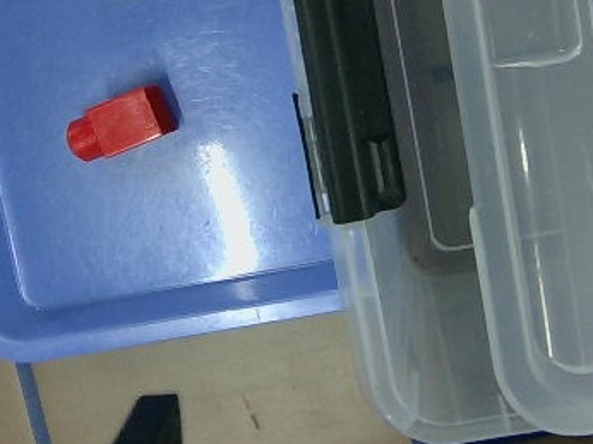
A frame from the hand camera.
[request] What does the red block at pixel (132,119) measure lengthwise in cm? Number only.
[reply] 6.3
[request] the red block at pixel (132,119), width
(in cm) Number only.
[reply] 3.0
